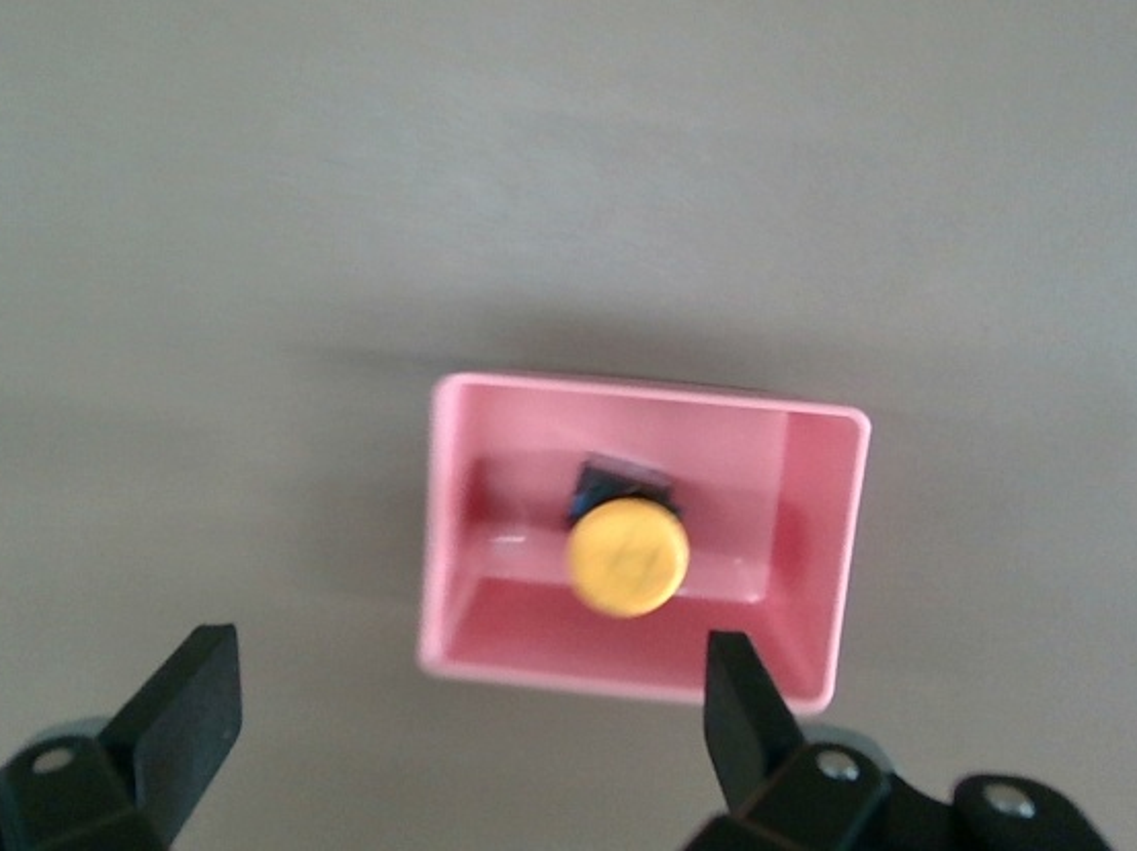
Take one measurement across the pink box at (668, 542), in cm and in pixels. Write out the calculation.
True span ≈ 14.5 cm
Opposite edges: (427, 518), (848, 560)
Span in pixels = √((848 − 427)² + (560 − 518)²) = 423 px
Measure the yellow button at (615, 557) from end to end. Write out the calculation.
True span ≈ 3.9 cm
Opposite edges: (569, 557), (688, 557)
Span in pixels = 688 − 569 = 119 px
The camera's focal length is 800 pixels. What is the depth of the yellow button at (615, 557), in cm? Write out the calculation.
Depth = focal length × true span / span in pixels = 800 × 3.9 / 119 = 26.2 cm
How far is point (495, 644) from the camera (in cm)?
29.8
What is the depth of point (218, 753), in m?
0.140
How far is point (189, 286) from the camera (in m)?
0.341
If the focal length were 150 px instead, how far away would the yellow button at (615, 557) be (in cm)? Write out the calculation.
Depth = focal length × true span / span in pixels = 150 × 3.9 / 119 = 4.9 cm
